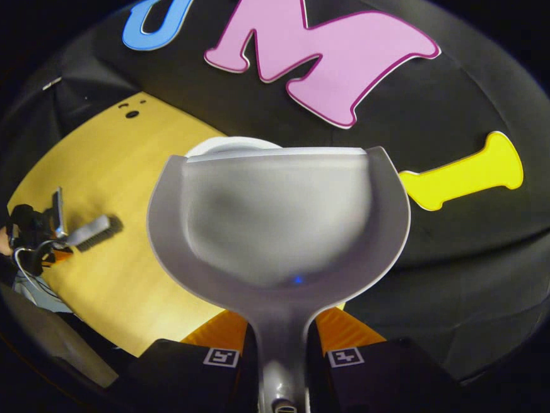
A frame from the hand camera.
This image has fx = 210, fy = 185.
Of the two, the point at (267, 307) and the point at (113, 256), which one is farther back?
the point at (113, 256)

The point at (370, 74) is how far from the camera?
around 9.4 inches

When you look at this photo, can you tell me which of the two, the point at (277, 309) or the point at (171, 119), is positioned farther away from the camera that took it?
the point at (171, 119)

